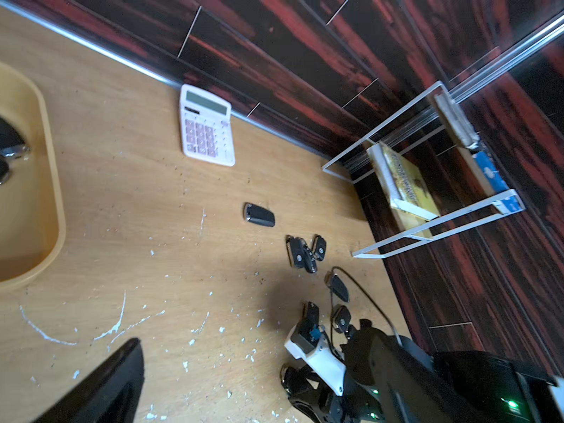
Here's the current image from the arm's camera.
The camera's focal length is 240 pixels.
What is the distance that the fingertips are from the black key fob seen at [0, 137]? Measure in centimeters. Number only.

37.7

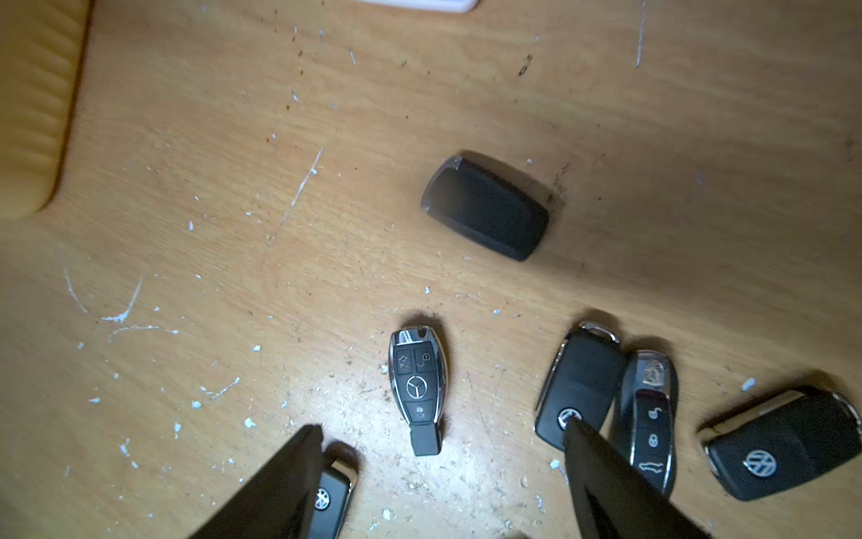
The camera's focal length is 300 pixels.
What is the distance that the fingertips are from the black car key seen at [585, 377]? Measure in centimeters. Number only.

10.6

